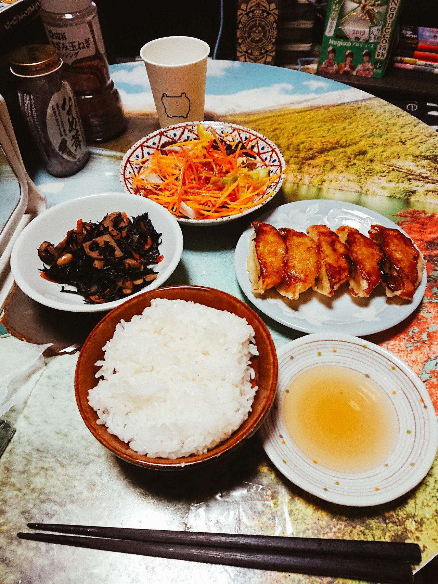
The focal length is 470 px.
Query: What would you say the width of the white oval plate at (313, 301) is?
(A) 14 centimetres
(B) 29 centimetres
Result: (A) 14 centimetres
Query: How long does the shredded carrot at (205, 176) measure from end to end?
(A) 14 centimetres
(B) 29 centimetres
Result: (A) 14 centimetres
Query: What is the longest dimension of the wooden chopstick at (249, 541)?
(A) 48 centimetres
(B) 23 centimetres
Result: (B) 23 centimetres
Query: Tell me the distance from the viewpoint to the white bowl of hijiki at (95, 252).
(A) 38 centimetres
(B) 68 centimetres
(C) 124 centimetres
Result: (A) 38 centimetres
Query: Given the plate of gyoza at (330, 268) and the wooden chopstick at (249, 541), return the one closer to the camera.
(A) the wooden chopstick
(B) the plate of gyoza
Result: (A) the wooden chopstick
